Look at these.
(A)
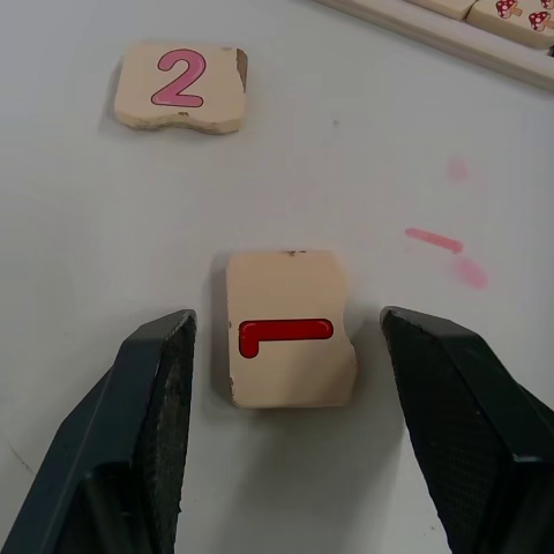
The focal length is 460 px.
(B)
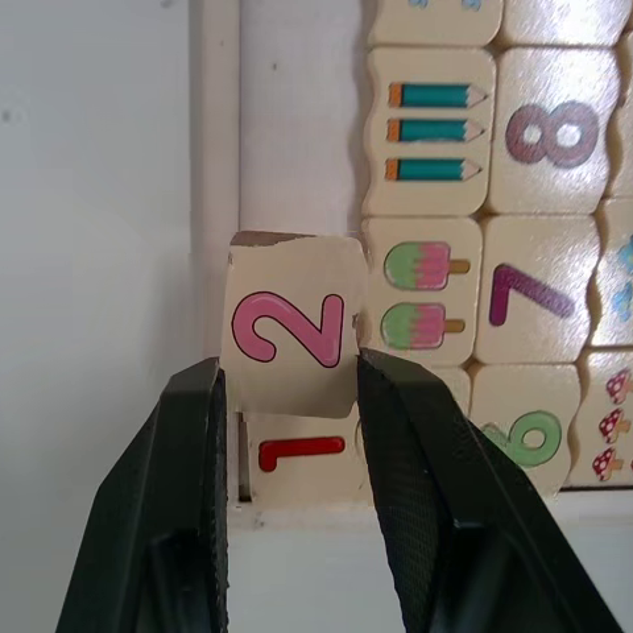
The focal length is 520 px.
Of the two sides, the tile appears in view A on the left.
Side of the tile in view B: right.
